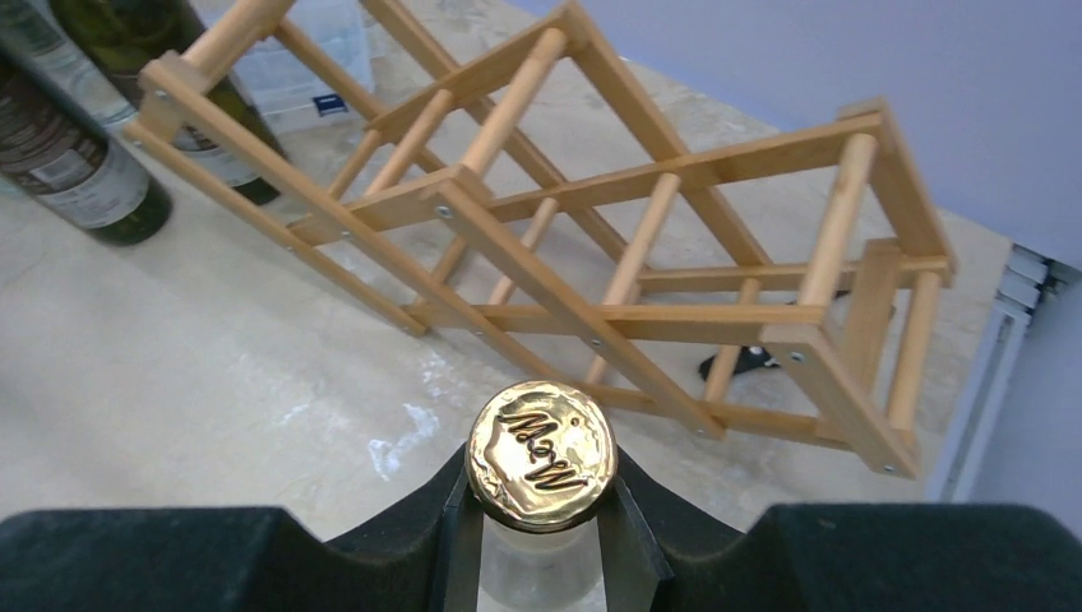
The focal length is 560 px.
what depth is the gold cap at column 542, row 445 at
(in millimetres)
99 mm
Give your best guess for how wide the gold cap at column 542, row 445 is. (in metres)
0.027 m
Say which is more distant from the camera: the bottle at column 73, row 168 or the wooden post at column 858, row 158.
the bottle
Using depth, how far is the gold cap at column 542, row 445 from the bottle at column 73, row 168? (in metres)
0.478 m
